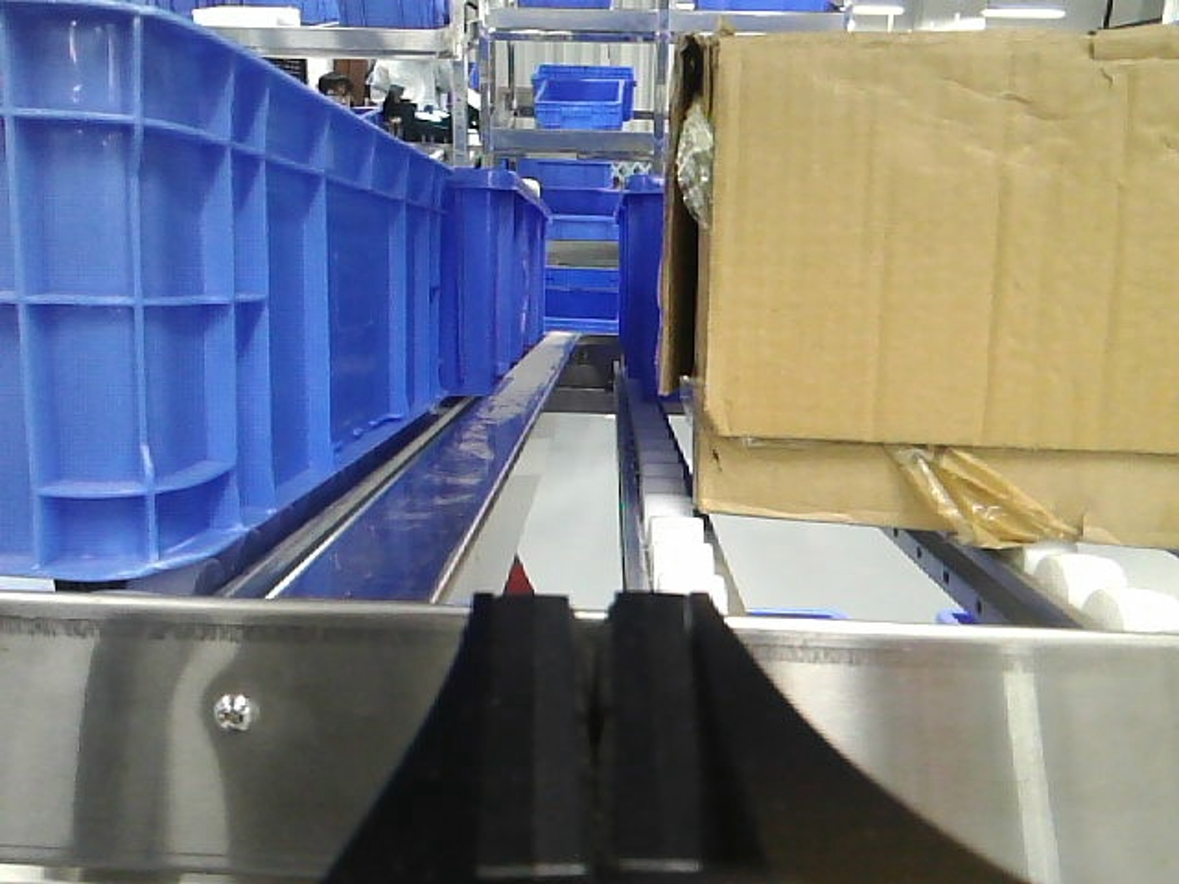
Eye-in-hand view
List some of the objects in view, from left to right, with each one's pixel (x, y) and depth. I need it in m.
1. blue plastic crate: [220, 280], 0.290 m
2. blue plastic crate: [494, 245], 0.685 m
3. blue plastic crate: [640, 212], 0.687 m
4. cardboard box: [958, 242], 0.349 m

